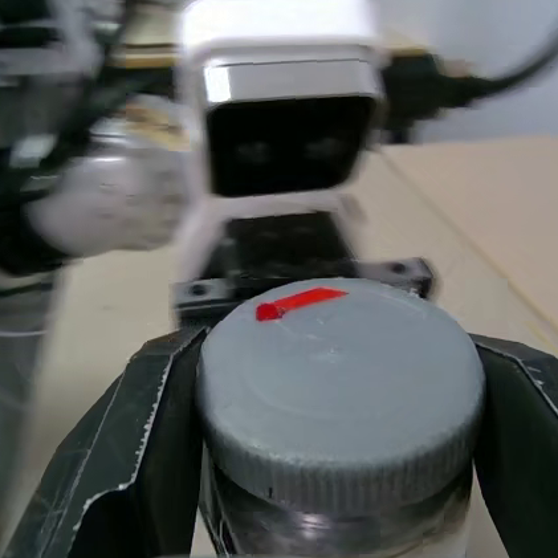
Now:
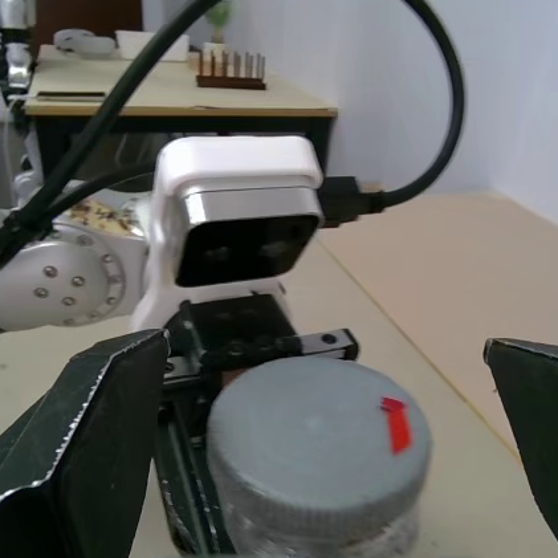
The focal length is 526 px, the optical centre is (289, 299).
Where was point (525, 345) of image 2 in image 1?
on the gripper
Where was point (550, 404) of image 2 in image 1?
on the gripper
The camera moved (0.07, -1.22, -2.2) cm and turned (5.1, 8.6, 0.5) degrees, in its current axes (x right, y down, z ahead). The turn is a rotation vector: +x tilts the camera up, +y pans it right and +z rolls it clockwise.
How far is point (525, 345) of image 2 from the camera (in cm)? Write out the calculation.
In image 1: it moves with the camera, so can't triangulate
Estimated depth ≈ 9.2 cm
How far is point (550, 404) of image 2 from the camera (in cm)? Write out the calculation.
In image 1: it moves with the camera, so can't triangulate
Estimated depth ≈ 8.1 cm
